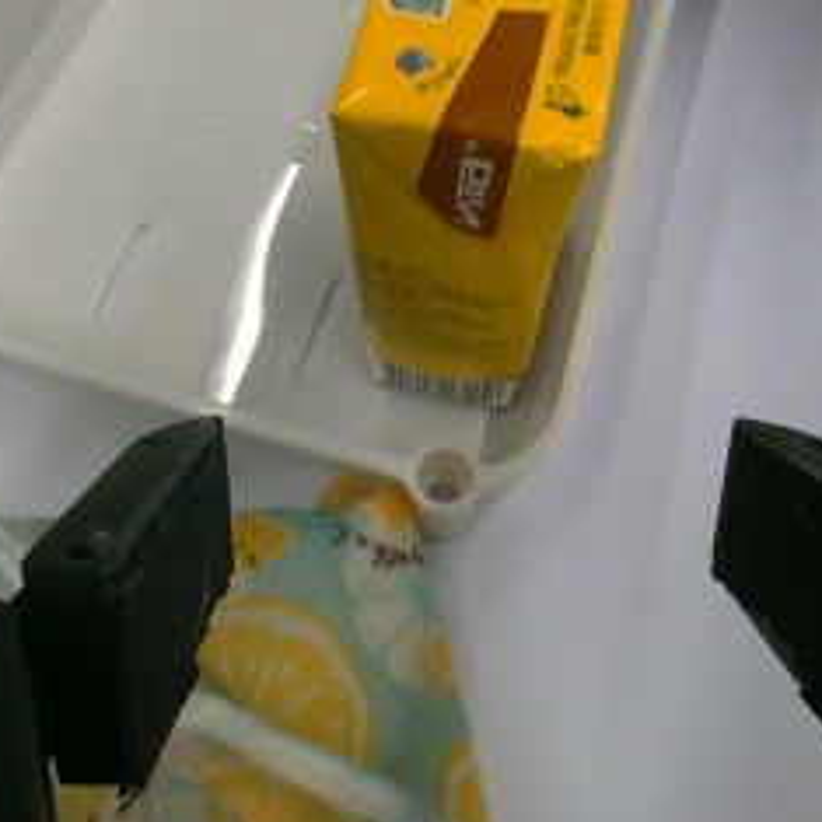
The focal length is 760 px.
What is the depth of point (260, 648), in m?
0.158
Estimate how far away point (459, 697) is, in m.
0.177
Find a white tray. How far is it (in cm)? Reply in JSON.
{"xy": [68, 211], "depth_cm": 23.5}
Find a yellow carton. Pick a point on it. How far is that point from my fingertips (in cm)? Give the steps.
Where the fingertips would meet: pixel (474, 470), depth ~ 11.4 cm
Yellow carton: pixel (477, 78), depth ~ 11.3 cm
Forward = object depth - fingertip depth = 11.3 - 11.4 = -0.1 cm
Right of the fingertips ~ 0.1 cm
Down from the fingertips ~ -5.8 cm
Distance = sqrt(forward**2 + right**2 + down**2) = sqrt((-0.1)**2 + 0.1**2 + (-5.8)**2) = 5.8 cm
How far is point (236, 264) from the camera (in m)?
0.228
